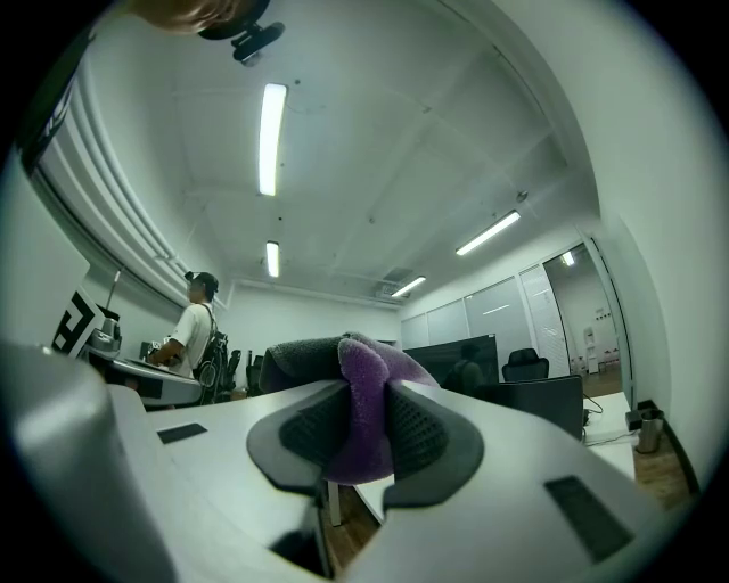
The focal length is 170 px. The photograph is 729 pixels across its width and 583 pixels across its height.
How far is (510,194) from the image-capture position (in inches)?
93.00

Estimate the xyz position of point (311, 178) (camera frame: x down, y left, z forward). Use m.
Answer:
(-1.753, 0.883, 2.242)

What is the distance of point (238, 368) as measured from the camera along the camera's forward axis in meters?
3.292

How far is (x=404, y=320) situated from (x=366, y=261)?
242.4 centimetres

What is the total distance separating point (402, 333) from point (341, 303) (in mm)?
2215

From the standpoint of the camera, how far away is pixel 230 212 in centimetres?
249.7

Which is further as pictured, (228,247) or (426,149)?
(228,247)

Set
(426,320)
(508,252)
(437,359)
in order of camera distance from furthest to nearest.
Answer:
(426,320) → (508,252) → (437,359)

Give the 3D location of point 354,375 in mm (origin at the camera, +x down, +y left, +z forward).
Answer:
(46, 9, 95)

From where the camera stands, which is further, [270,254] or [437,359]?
[270,254]

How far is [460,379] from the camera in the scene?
69.0 centimetres

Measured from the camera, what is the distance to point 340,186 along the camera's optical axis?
242.8 cm

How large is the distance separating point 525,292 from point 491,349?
2877 mm

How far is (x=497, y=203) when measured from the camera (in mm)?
2594

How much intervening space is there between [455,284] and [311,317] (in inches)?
149.29

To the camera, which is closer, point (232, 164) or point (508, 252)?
point (232, 164)

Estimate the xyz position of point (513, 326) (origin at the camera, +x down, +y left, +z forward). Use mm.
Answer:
(562, -2564, 2584)

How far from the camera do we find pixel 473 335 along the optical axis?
3.321m

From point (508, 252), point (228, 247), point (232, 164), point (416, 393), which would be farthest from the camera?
point (228, 247)

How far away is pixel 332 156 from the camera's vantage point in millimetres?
1976

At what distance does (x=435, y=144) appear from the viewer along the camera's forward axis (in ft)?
6.064

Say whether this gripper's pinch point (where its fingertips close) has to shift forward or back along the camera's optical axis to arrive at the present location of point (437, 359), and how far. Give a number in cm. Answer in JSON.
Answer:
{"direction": "forward", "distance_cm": 74.5}

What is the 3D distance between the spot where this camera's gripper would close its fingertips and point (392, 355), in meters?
0.025

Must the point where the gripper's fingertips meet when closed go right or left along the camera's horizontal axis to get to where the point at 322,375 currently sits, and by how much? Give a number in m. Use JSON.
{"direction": "left", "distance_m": 0.023}

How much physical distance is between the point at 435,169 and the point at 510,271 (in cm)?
227.2

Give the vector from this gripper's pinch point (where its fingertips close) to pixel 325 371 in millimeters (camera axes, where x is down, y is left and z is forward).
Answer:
(-5, 21, -5)

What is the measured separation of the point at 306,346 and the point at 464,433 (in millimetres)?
95
